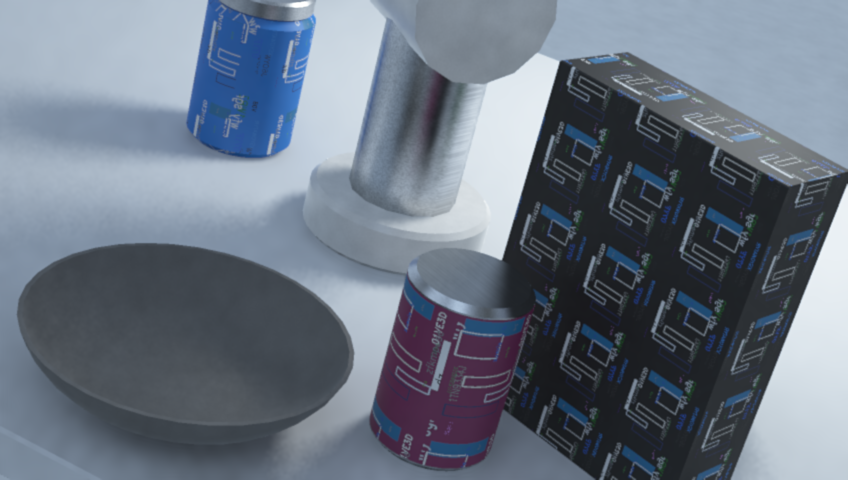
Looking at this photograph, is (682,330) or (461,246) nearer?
(682,330)

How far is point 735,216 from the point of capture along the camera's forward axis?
2.646 feet

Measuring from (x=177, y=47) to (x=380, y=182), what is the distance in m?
0.362

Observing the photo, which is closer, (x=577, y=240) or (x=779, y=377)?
(x=577, y=240)

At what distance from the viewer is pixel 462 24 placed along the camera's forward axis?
1001 millimetres

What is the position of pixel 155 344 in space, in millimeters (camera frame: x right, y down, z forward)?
(-161, 63, 919)

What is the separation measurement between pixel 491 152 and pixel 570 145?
437 millimetres

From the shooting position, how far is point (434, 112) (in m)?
1.049

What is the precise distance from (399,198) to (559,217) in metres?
0.209

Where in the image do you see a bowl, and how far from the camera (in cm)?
[184, 342], 92.8 cm

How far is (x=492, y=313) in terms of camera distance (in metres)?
0.830

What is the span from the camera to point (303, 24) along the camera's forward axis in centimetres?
115.5

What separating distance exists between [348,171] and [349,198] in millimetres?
45

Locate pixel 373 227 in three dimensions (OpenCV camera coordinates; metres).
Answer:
(-0.035, -0.009, 1.061)

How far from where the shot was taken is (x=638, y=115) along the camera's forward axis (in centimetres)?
84.1

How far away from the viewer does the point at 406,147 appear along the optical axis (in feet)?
3.482

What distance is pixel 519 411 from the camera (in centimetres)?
94.2
